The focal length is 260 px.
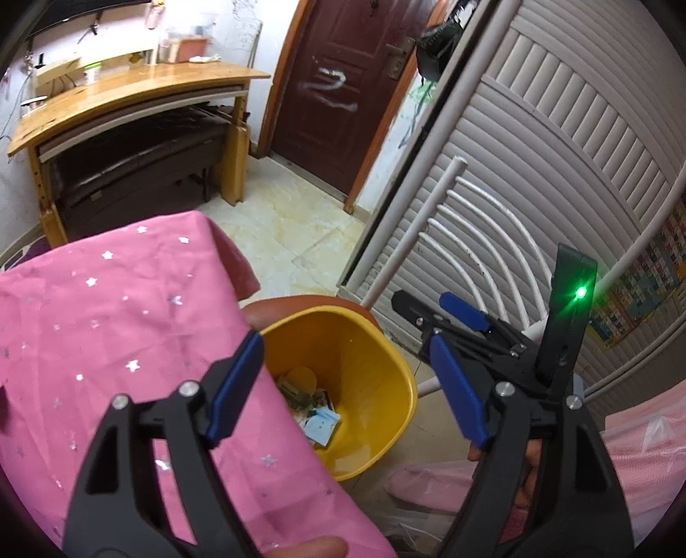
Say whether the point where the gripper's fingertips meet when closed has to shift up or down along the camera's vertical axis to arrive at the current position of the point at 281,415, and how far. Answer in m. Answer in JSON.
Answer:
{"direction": "down", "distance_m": 0.068}

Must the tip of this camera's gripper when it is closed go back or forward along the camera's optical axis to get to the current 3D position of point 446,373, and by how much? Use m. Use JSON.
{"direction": "back", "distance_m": 0.032}

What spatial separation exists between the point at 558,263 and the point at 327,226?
4.726 ft

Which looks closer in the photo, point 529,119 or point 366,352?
point 366,352

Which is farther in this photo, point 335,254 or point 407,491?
point 335,254

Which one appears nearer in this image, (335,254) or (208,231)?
(208,231)

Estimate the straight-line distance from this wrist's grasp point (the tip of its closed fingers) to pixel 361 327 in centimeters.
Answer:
24.7

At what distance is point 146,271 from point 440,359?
24.0 centimetres

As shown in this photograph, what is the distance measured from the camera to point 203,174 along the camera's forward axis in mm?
1167

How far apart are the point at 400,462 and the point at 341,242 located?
1.13 meters

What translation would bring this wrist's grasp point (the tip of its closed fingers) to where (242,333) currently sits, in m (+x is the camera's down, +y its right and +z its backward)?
(0.015, -0.083, -0.064)

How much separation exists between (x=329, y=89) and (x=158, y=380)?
166.7 centimetres

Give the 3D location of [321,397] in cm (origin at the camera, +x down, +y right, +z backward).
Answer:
(24.7, -4.9, -47.1)

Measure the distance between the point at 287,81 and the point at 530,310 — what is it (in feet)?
6.08

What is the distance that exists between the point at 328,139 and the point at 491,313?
1.36 meters

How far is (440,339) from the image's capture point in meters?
0.11

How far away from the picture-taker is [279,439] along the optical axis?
15.0 cm

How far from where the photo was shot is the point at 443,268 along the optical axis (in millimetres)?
845

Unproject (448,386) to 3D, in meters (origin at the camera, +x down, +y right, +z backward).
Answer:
(0.047, 0.041, -0.094)

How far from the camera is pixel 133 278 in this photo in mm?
179

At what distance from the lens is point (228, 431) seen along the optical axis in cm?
6.8

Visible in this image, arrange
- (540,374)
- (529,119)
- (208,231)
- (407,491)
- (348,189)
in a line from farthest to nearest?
(348,189), (407,491), (529,119), (208,231), (540,374)

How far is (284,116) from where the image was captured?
1.57 m

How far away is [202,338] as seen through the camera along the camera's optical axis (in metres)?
0.18

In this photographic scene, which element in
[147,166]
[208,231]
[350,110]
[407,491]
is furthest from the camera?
[350,110]

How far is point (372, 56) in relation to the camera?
43.21 inches

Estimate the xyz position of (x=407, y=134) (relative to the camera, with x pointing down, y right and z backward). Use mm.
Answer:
(-712, 313, -1228)
